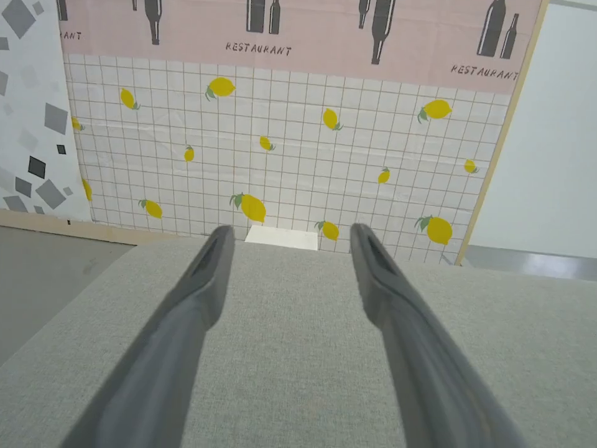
**Question:** Work out which of the point at (537, 240) and the point at (295, 400) is closer to the camera. Answer in JSON.
**Answer:** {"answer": "point at (295, 400)"}

**Question:** Work out which of the point at (310, 211) and the point at (68, 389) is closer to the camera. Answer in JSON.
**Answer:** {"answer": "point at (68, 389)"}

**Question:** Work out which of the point at (124, 210) and the point at (57, 302) is closer to the camera. Answer in JSON.
**Answer:** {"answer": "point at (57, 302)"}

**Question:** How much distance separates the camera from the point at (2, 422), in cm? Answer in JSON.
**Answer:** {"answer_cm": 21.0}

